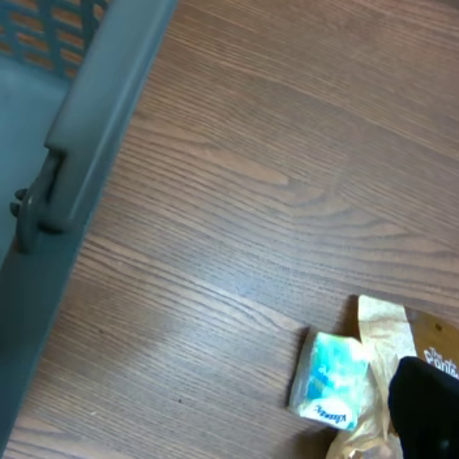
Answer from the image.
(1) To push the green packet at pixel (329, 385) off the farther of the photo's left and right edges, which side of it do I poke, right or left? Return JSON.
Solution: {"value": "right"}
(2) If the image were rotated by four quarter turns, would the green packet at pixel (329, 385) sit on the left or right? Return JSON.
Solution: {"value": "right"}
